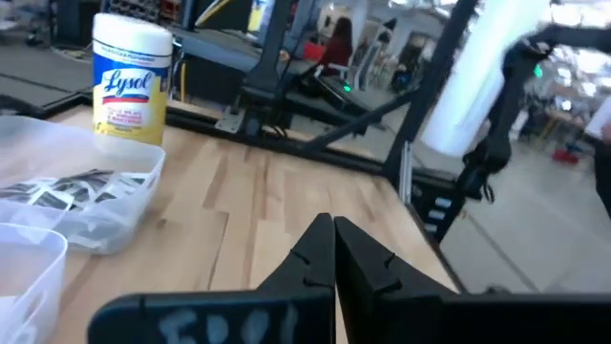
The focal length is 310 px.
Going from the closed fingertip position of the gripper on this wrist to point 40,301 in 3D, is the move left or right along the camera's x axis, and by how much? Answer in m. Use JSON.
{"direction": "left", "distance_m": 0.222}

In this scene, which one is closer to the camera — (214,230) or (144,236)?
(144,236)

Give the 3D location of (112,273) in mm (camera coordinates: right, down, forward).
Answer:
(-208, 105, 325)

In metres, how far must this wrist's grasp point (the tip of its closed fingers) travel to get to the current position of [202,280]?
0.29

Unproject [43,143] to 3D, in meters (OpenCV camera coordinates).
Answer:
(-0.359, -0.042, 0.415)

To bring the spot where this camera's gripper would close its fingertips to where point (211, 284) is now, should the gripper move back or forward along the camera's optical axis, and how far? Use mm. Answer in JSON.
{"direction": "forward", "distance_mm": 242}

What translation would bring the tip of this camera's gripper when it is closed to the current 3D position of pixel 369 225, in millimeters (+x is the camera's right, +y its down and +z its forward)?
(103, 73, 457)

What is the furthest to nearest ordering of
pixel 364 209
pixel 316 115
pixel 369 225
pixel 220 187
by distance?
pixel 316 115, pixel 364 209, pixel 369 225, pixel 220 187

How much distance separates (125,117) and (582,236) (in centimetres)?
405.5

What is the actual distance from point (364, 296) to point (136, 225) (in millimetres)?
386

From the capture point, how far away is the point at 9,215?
30.5cm

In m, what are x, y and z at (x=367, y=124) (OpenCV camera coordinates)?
(0.141, -0.120, 0.738)

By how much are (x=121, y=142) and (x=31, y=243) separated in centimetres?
15.0

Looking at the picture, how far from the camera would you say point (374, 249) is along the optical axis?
0.08 m

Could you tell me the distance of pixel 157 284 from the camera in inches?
12.95

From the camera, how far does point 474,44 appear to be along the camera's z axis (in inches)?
122.61

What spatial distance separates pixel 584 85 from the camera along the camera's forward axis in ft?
12.61

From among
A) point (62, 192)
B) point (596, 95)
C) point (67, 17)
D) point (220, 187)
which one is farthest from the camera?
point (596, 95)

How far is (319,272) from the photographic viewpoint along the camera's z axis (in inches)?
2.61

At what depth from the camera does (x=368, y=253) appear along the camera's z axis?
0.252ft

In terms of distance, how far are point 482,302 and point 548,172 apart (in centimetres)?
583.7

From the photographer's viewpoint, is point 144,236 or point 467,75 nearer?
point 144,236

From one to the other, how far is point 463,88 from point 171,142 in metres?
3.37

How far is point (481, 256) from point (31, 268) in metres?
2.44

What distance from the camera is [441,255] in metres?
0.55

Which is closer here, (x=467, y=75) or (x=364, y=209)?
(x=364, y=209)

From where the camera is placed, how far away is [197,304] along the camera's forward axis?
35mm
